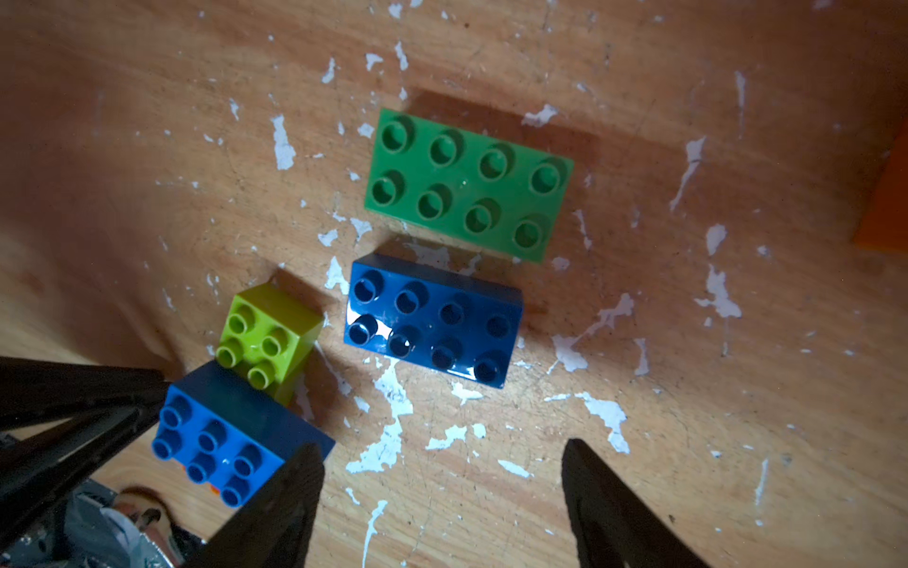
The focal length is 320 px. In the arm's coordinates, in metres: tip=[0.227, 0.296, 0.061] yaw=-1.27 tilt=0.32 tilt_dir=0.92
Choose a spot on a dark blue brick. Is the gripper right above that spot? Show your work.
Dark blue brick: at (432, 322)
Where the gripper would land: (467, 379)
Gap right in the image ≈ -0.010 m
Gap up in the image ≈ 0.030 m
Image right, in the arm's axes = (cos(yaw), sin(yaw)) = (cos(-1.27), sin(-1.27)) = (0.296, -0.955)
Image up, in the arm's axes = (-sin(yaw), cos(yaw)) = (0.955, 0.296)
Move = gap right * image right + gap up * image up = -0.010 * (0.296, -0.955) + 0.030 * (0.955, 0.296) = (0.026, 0.018) m
Target = tip + move = (0.227, 0.296) + (0.026, 0.018) = (0.253, 0.314) m
Distance to move = sqrt(0.026^2 + 0.018^2) = 0.032 m
Lined up (within 0.02 m)? 0.032 >= 0.02, so no
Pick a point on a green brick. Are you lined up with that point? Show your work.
Green brick: at (469, 185)
Where the gripper would land: (467, 379)
Gap right in the image ≈ 0.003 m
Gap up in the image ≈ 0.076 m
Image right, in the arm's axes = (cos(yaw), sin(yaw)) = (cos(-1.27), sin(-1.27)) = (0.296, -0.955)
Image up, in the arm's axes = (-sin(yaw), cos(yaw)) = (0.955, 0.296)
Move = gap right * image right + gap up * image up = 0.003 * (0.296, -0.955) + 0.076 * (0.955, 0.296) = (0.073, 0.020) m
Target = tip + move = (0.227, 0.296) + (0.073, 0.020) = (0.300, 0.316) m
Distance to move = sqrt(0.073^2 + 0.020^2) = 0.076 m
Lined up (within 0.02 m)? 0.076 >= 0.02, so no
